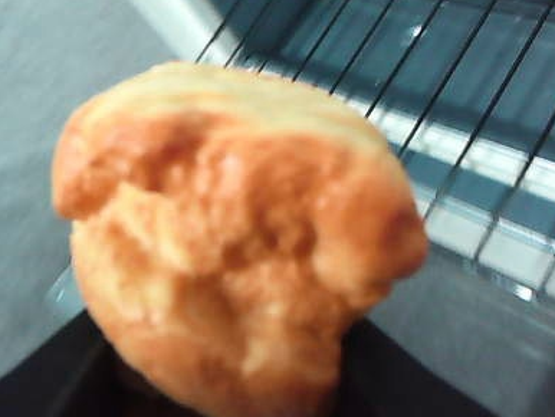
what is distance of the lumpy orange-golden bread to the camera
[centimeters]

Roughly 7.6 cm from the viewpoint.

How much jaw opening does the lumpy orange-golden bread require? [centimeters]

My estimate is 4.5 cm.

